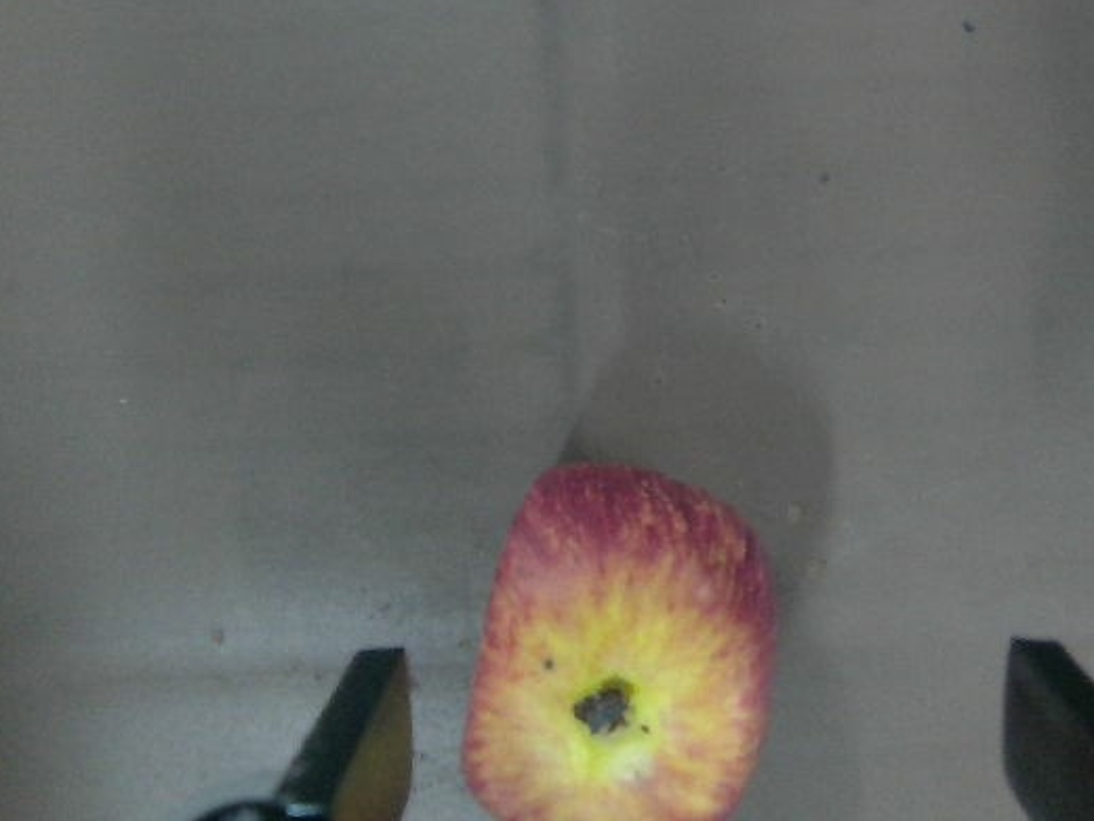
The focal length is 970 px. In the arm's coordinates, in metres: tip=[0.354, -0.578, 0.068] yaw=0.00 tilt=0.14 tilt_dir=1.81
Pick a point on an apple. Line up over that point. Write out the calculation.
Apple: at (627, 651)
Spot straight below the gripper: (702, 664)
Gap right in the image ~ -0.012 m
Gap up in the image ~ 0.002 m
Image right, in the arm's axes = (cos(yaw), sin(yaw)) = (cos(0.00), sin(0.00)) = (1.000, 0.000)
Image up, in the arm's axes = (-sin(yaw), cos(yaw)) = (0.000, 1.000)
Move = gap right * image right + gap up * image up = -0.012 * (1.000, 0.000) + 0.002 * (0.000, 1.000) = (-0.012, 0.002) m
Target = tip + move = (0.354, -0.578) + (-0.012, 0.002) = (0.342, -0.576) m
Distance to move = sqrt((-0.012)**2 + 0.002**2) = 0.012 m
Already lined up (within 0.02 m)? 0.012 < 0.02, so yes
